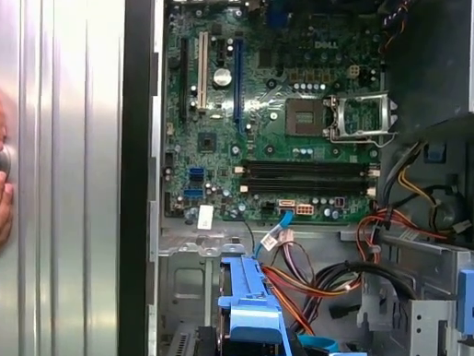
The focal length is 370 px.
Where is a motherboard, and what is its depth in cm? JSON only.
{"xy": [277, 127], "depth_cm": 41.4}
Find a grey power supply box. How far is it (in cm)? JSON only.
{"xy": [451, 61], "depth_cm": 29.4}
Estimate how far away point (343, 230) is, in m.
0.423
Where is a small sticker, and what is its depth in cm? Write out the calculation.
Location: (206, 210)
Edge pixels: (204, 229), (207, 205)
Span in the image = sqrt((207 - 204)^2 + (229 - 205)^2) = 24 px
True span ≈ 2.4 cm
Depth = focal length * true span / span in the image = 370 * 2.4 / 24 = 37.0 cm
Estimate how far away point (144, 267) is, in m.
0.261
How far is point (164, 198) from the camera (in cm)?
41.5
